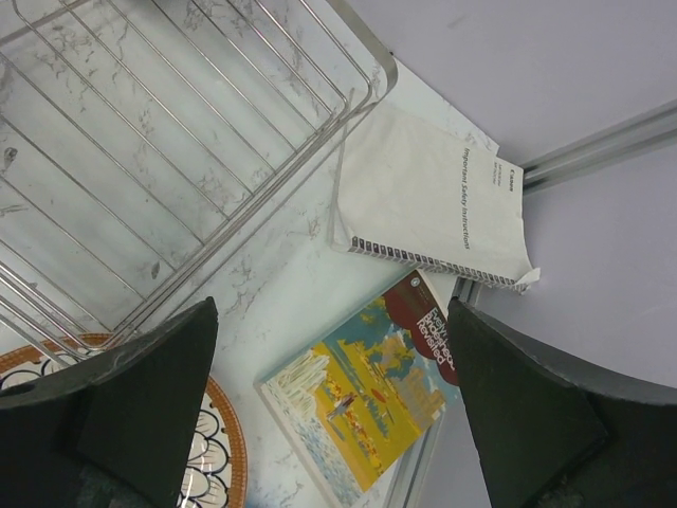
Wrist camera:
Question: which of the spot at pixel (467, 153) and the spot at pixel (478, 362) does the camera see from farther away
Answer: the spot at pixel (467, 153)

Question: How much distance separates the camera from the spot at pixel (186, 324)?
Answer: approximately 11.9 centimetres

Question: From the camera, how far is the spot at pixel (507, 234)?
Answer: approximately 49.4 centimetres

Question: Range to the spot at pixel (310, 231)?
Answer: approximately 39.4 centimetres

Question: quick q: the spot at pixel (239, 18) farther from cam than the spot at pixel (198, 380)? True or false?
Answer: true

